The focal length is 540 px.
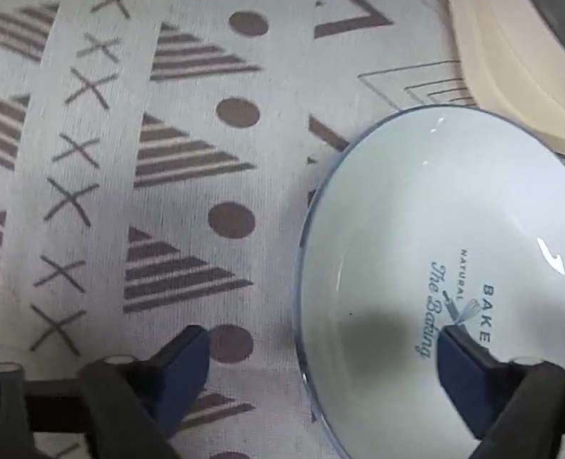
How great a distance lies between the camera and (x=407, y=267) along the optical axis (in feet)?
0.703

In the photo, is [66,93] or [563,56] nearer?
[66,93]

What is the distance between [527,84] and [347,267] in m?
0.137

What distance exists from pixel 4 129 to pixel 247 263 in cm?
10.4

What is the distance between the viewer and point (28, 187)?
17.4cm

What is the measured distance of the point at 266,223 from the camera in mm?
201

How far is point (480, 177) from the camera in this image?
224 mm

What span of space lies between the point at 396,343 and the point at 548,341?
85 mm

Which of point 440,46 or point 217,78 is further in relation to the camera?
point 440,46

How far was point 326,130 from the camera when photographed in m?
0.222

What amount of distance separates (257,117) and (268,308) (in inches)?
3.02

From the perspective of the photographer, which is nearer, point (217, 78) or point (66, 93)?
point (66, 93)

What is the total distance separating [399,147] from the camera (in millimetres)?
202

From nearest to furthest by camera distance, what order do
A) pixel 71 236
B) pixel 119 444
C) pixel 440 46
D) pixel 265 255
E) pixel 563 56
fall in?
1. pixel 119 444
2. pixel 71 236
3. pixel 265 255
4. pixel 563 56
5. pixel 440 46

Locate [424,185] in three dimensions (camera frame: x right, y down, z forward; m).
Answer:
(0.059, -0.018, 0.218)

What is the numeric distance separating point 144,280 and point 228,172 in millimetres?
52

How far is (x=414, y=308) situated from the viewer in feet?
0.690

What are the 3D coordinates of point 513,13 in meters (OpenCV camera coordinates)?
(0.115, -0.109, 0.236)

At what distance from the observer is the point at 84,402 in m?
0.088

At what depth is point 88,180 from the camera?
182mm

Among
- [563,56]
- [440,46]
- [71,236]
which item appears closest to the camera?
[71,236]

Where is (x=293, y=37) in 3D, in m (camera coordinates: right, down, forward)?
(0.004, -0.086, 0.228)

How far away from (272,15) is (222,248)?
11.1 cm
